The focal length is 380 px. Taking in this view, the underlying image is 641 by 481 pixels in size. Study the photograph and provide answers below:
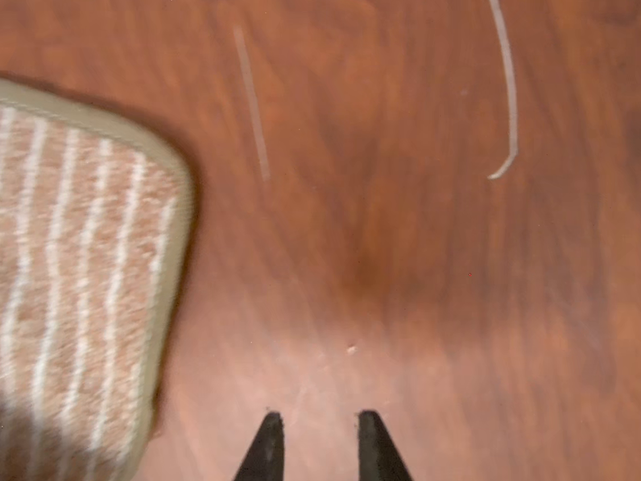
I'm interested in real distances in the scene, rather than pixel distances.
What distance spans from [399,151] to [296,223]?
0.133 ft

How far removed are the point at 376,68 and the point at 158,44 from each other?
73mm

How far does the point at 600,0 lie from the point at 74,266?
0.190 meters

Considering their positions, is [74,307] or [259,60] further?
[74,307]

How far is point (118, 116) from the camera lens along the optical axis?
0.132 metres

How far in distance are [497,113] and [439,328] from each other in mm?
67

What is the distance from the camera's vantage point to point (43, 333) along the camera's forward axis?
14.9cm

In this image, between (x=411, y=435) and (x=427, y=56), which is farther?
(x=411, y=435)

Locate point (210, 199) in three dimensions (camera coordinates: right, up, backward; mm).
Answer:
(-38, 13, -132)

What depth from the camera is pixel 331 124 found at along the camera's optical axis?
0.122 metres

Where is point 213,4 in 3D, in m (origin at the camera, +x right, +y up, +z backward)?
(-0.034, 0.071, -0.121)

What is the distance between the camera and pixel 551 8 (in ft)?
0.354

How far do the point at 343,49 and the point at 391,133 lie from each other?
0.094 feet

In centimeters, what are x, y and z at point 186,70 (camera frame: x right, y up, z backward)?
(-4.4, 5.3, -12.6)

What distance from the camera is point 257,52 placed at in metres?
0.122

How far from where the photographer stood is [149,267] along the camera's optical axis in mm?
138

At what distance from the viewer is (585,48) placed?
10.9 centimetres

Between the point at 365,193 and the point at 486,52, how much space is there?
0.176 ft

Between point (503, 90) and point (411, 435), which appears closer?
point (503, 90)

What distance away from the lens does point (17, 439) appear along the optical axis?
0.502 ft

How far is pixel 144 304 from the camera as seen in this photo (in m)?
0.141
